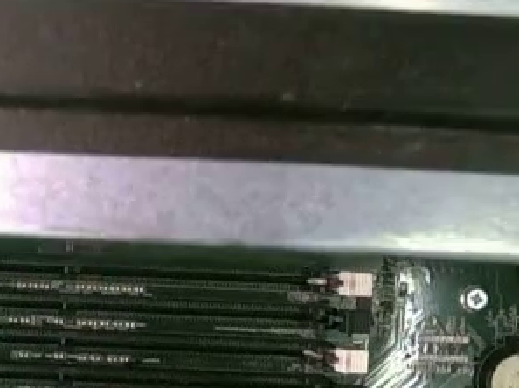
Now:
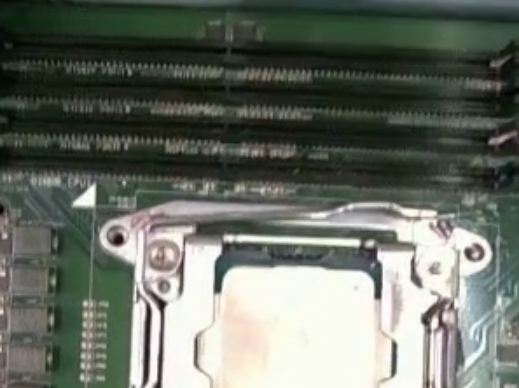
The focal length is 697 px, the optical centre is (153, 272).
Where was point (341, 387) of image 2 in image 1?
out of view
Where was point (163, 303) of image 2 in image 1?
out of view
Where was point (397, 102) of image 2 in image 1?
[222, 315]
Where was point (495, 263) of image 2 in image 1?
out of view
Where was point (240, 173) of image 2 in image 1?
[77, 381]
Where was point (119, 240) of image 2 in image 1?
out of view
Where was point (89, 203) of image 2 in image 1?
out of view
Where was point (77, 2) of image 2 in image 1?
out of view
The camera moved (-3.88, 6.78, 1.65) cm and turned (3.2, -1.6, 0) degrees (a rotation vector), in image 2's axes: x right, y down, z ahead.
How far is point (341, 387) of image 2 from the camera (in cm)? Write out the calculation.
Same point in image 1: out of view, so can't triangulate
Depth by eye ≈ 17.4 cm
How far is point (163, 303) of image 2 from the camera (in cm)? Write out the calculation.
Same point in image 1: out of view, so can't triangulate
Depth by eye ≈ 18.0 cm
